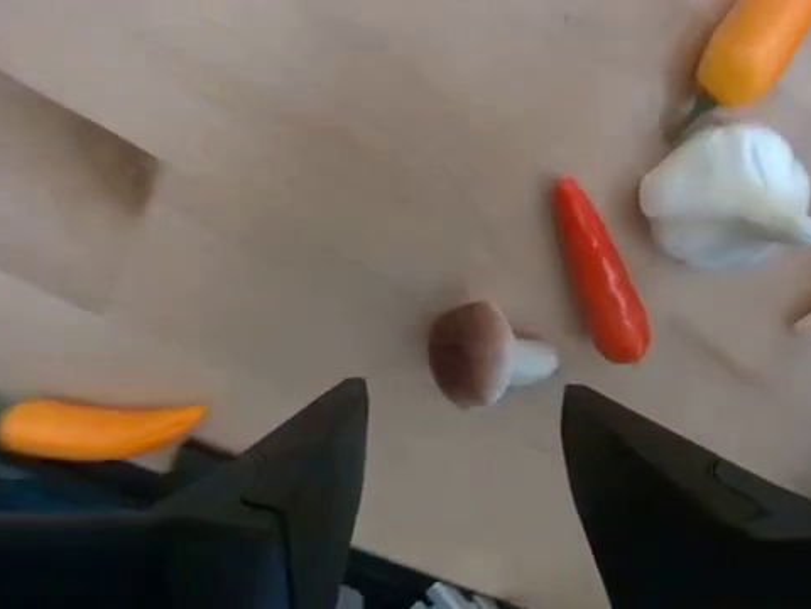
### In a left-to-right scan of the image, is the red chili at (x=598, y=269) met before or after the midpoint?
after

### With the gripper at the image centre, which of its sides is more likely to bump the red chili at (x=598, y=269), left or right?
right

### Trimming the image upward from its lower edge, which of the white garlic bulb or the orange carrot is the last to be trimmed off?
the orange carrot

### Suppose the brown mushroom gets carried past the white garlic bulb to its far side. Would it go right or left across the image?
right

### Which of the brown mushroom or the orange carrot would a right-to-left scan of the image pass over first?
the orange carrot

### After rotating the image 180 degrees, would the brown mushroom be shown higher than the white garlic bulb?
yes

